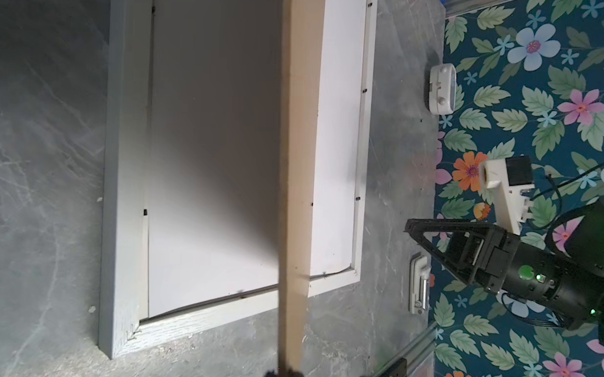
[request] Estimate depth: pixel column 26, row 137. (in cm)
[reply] 19.4
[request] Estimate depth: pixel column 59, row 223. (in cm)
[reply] 20.7
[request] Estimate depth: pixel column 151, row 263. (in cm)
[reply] 25.5
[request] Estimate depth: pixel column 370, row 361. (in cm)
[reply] 56.1
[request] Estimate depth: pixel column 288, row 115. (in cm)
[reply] 8.2
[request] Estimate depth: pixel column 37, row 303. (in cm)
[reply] 19.8
